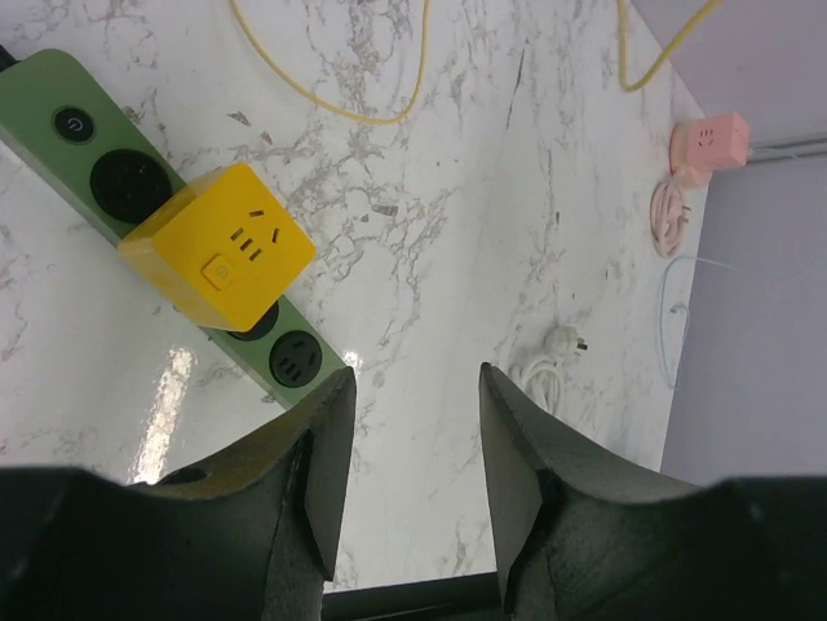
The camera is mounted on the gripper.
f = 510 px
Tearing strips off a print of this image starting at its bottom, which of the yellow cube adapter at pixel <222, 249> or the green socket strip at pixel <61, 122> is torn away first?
the yellow cube adapter
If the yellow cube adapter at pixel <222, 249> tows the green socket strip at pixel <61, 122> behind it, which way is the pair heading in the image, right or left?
right
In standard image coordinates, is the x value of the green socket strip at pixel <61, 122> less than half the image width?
yes
